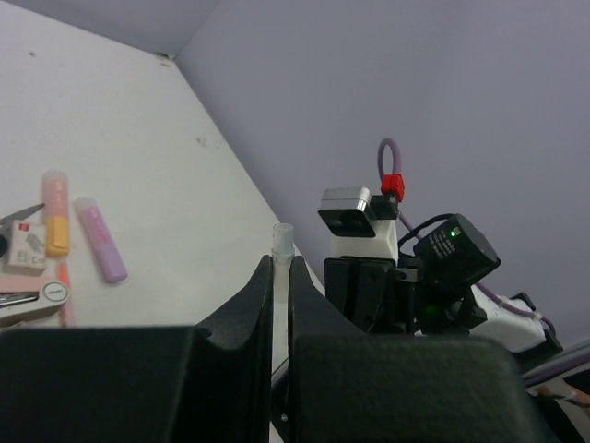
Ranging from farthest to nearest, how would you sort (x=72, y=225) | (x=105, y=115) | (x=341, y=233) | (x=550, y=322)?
(x=550, y=322) → (x=105, y=115) → (x=72, y=225) → (x=341, y=233)

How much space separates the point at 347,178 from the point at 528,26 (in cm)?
41.7

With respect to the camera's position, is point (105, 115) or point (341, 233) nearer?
point (341, 233)

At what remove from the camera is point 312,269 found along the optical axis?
2.753 feet

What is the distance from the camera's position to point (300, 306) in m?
0.093

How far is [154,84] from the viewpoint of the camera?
0.743m

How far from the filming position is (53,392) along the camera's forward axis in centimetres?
3.1

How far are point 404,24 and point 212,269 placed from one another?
1.931ft

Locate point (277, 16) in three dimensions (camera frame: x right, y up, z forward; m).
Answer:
(-0.051, 0.466, 0.800)

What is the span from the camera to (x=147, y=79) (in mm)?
733

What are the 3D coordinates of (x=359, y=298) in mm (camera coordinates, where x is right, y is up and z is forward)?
(45, -57, 277)

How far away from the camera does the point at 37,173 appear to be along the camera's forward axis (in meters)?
0.423

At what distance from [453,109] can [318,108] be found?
27.6 centimetres

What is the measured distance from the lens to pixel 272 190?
85.8 cm

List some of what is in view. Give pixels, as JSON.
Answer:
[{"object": "clear pen", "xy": [282, 238]}]

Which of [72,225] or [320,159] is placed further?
[320,159]

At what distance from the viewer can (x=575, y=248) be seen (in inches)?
24.88

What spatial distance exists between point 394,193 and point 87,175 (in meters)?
0.410
